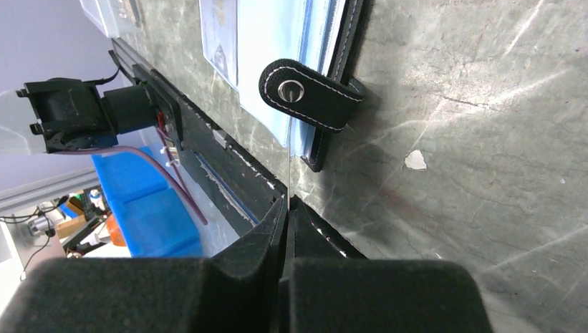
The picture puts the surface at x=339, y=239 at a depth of 192 millimetres.
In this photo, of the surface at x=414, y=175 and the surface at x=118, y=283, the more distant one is the surface at x=414, y=175.
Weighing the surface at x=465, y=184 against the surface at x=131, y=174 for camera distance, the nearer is the surface at x=465, y=184.
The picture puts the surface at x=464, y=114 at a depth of 101 millimetres.
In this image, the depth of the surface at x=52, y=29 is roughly 585 millimetres.
